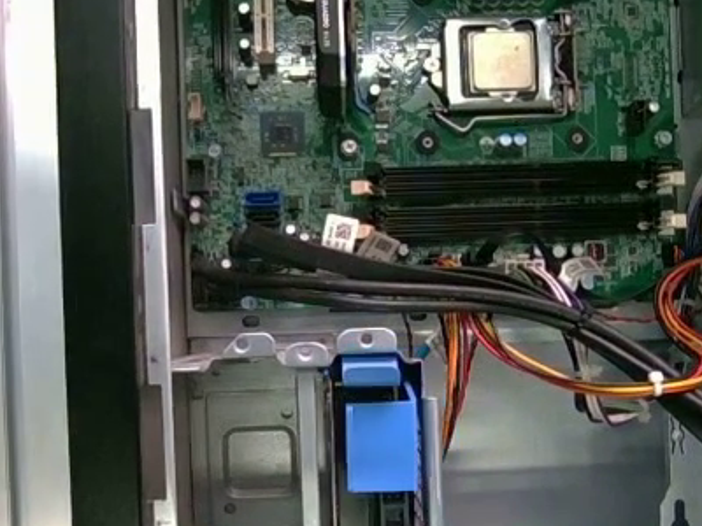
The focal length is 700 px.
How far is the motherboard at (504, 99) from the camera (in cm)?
34.8
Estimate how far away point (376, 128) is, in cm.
34.2
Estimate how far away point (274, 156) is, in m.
0.341
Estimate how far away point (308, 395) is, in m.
0.205
